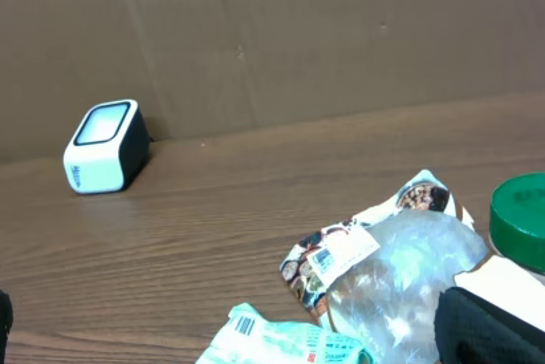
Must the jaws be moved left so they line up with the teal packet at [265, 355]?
No
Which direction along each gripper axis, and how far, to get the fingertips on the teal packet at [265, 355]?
Right 2.1 cm, then down 16.0 cm, then forward 12.1 cm
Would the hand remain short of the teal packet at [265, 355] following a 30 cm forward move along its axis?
No
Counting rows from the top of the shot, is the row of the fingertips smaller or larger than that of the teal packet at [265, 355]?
Smaller
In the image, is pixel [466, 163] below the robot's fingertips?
No
